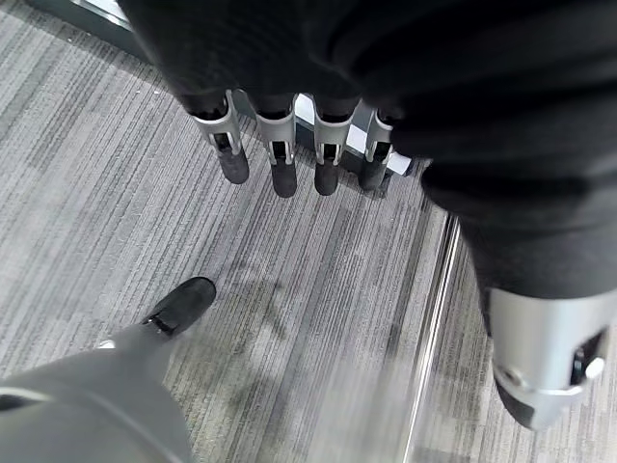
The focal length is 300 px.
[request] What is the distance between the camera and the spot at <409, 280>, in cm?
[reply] Maybe 63.2 centimeters.
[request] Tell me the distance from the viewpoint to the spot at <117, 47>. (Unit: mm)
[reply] Close to 517 millimeters.
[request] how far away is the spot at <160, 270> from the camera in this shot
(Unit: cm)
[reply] Close to 50.5 centimeters.
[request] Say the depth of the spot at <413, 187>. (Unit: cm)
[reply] 67.5 centimeters or so.
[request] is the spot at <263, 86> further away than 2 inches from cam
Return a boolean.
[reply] True
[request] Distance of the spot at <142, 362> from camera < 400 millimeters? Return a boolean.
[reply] True
